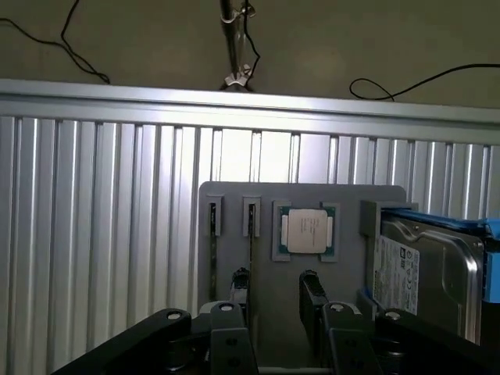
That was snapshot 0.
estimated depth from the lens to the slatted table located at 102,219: 30.8 cm
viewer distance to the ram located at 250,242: 29.2 cm
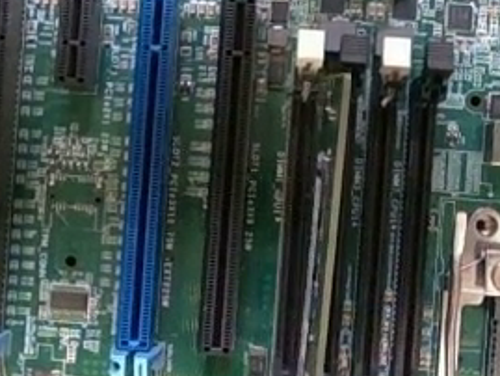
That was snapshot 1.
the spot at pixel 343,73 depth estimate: 18.4 cm
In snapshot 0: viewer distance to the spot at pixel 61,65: 110.0 cm
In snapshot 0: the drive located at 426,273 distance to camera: 20.1 cm
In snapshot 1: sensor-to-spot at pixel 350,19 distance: 19.2 cm
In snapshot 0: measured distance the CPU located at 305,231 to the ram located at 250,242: 5.3 cm
